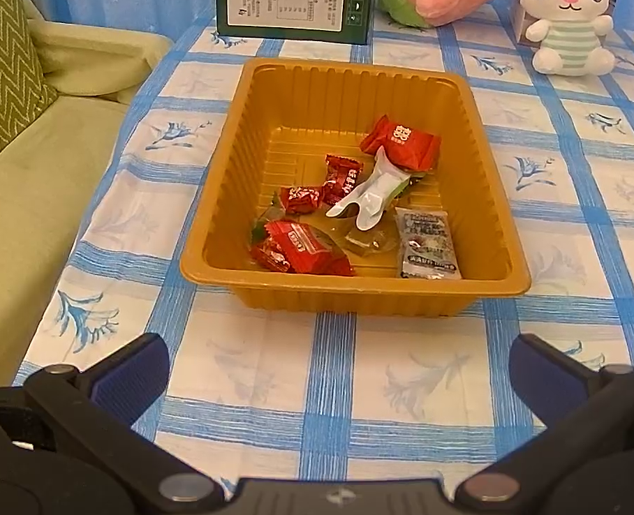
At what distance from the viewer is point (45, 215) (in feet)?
2.948

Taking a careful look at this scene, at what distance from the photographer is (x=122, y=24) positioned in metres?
1.207

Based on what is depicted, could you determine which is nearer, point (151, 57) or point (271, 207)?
point (271, 207)

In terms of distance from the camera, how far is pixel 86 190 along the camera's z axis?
3.113ft

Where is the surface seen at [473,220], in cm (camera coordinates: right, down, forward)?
(11.9, -2.7, 38.6)

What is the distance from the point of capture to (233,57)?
2.005ft

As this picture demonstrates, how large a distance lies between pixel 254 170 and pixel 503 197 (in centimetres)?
20.7

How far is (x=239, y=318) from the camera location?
362 millimetres

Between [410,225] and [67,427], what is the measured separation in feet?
1.126

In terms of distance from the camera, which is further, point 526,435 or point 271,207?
point 271,207

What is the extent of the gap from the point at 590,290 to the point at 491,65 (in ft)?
1.214

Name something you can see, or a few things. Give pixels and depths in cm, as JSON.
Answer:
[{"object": "orange plastic tray", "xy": [298, 98], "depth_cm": 49.3}, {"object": "white rabbit plush", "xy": [566, 3], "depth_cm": 55.2}, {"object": "white-and-green pouch", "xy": [370, 192], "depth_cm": 41.4}, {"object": "grey sachet", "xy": [426, 245], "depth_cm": 37.3}]

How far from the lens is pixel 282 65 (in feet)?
1.559

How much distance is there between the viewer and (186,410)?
0.314 m

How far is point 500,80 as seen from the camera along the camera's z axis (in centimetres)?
60.2

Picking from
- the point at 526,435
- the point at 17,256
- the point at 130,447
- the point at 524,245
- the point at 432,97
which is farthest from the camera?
the point at 17,256

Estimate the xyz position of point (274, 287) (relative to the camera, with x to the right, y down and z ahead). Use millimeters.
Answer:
(-25, 18, 306)

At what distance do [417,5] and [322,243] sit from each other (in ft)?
1.406
